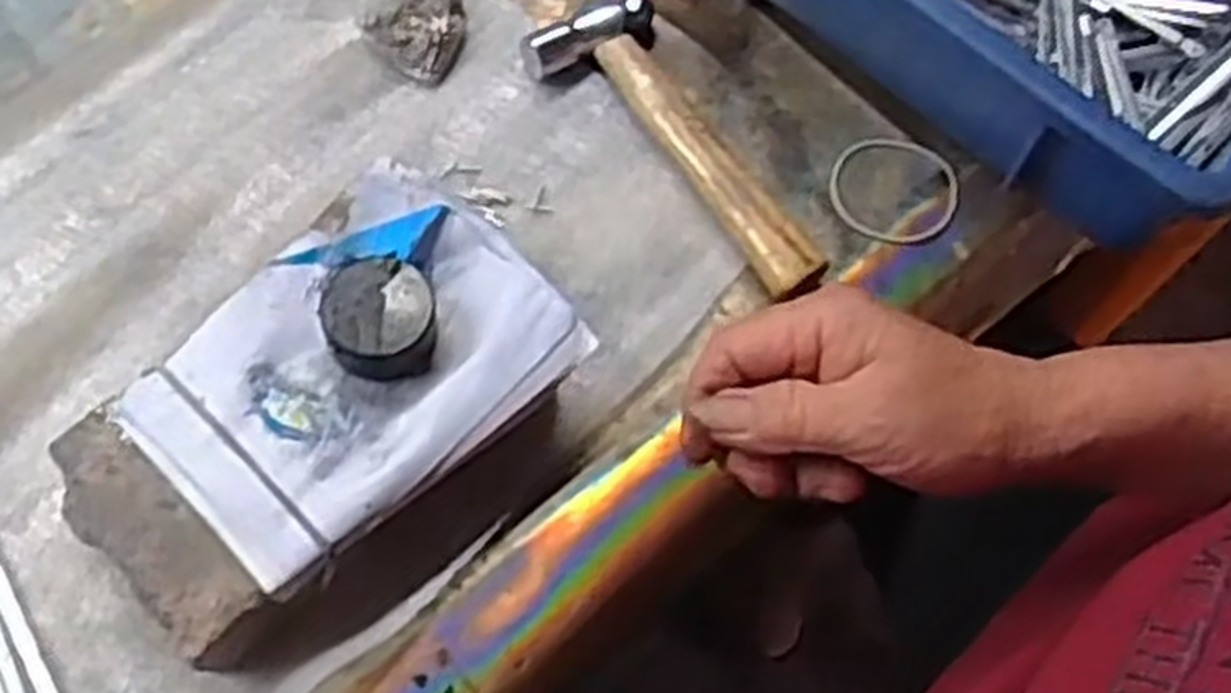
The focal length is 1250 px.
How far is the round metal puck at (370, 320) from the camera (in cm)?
43.2
